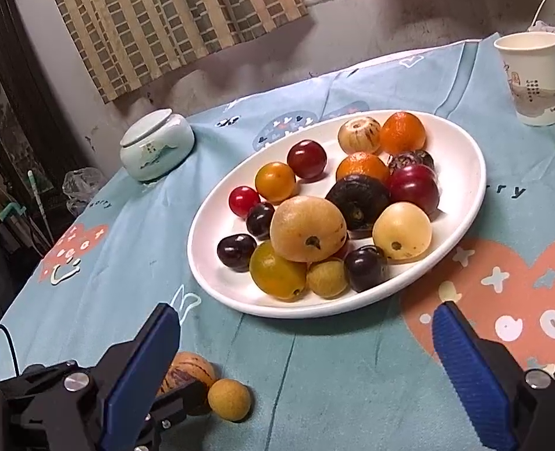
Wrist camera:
- farther item, the surface at (175, 117) vs the surface at (413, 22): the surface at (413, 22)
- line length the surface at (175, 117) to the surface at (102, 52): 89.7 cm
- the surface at (271, 376) camera distance: 21.3 cm
- the surface at (102, 52) observed depth: 115.0 cm
- measured distance the surface at (454, 17) to the surface at (413, 22): 12.5 cm
